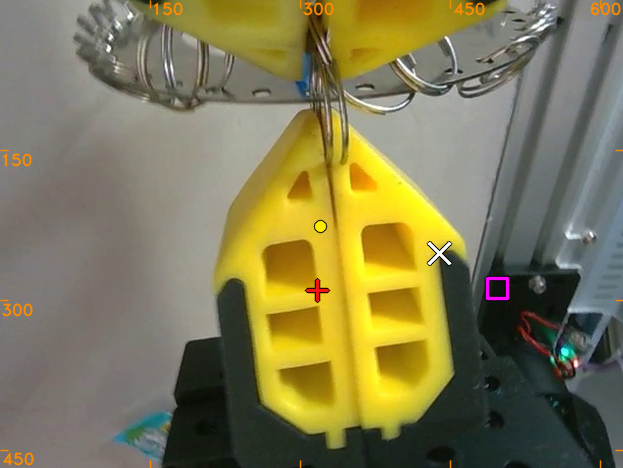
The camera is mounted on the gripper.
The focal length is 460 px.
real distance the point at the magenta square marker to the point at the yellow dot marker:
31 centimetres
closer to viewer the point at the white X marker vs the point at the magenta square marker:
the point at the white X marker
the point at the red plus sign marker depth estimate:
9 centimetres
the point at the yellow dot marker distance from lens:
9 centimetres
